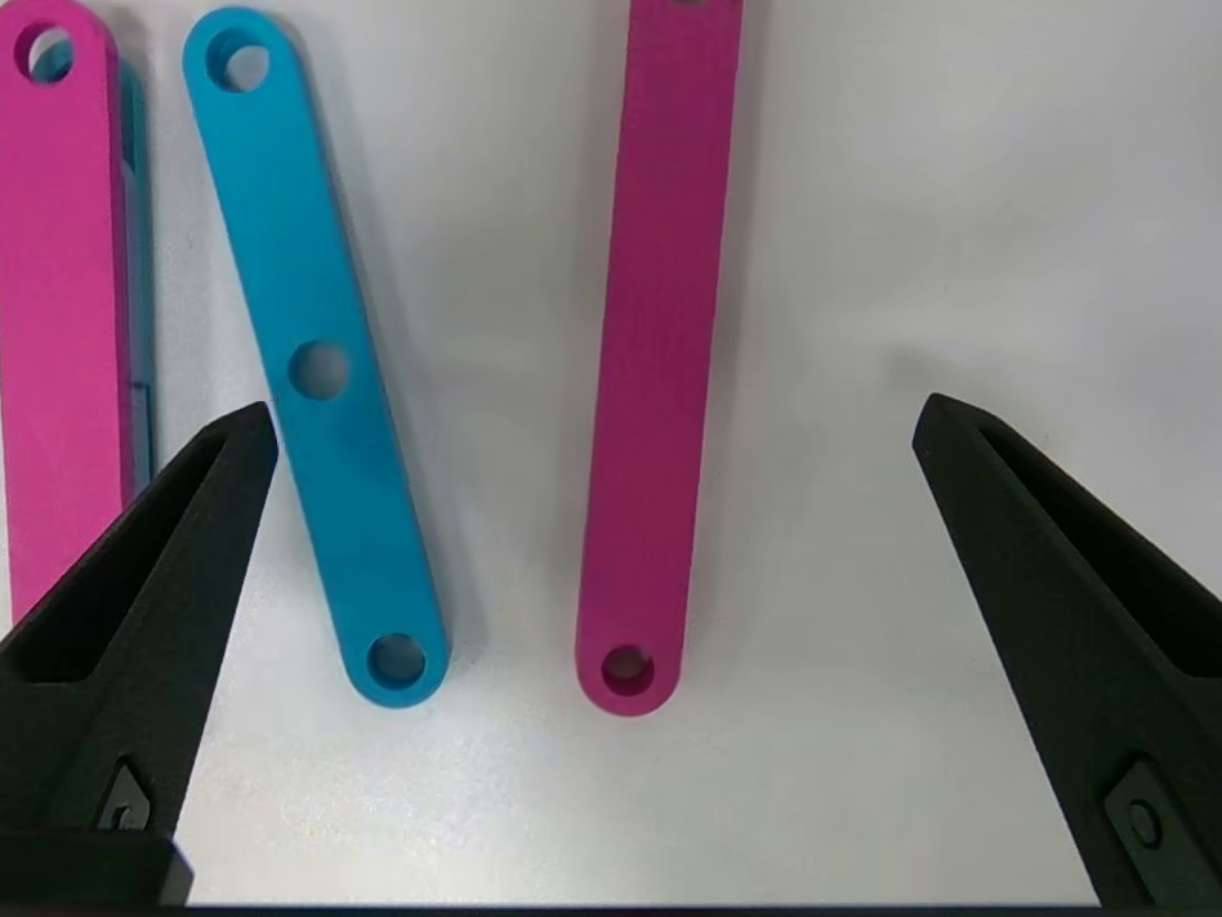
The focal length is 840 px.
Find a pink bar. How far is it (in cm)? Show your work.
Pixel: (682, 35)
Endpoints: (602, 344), (710, 354)
Span in the image = √((710 − 602)² + (354 − 344)²) = 108 px
Real span ≈ 1.7 cm
Distance = focal length × real span ÷ span in the image = 840 × 1.7 ÷ 108 = 13.2 cm
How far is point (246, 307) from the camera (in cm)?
14.3
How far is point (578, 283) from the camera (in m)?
0.142
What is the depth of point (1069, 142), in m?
0.138
